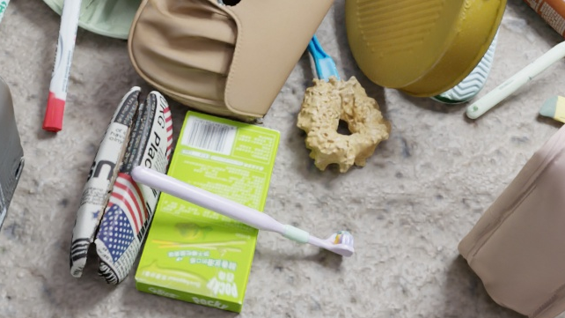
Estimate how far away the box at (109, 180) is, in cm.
64.7
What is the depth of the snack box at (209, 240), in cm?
66.4
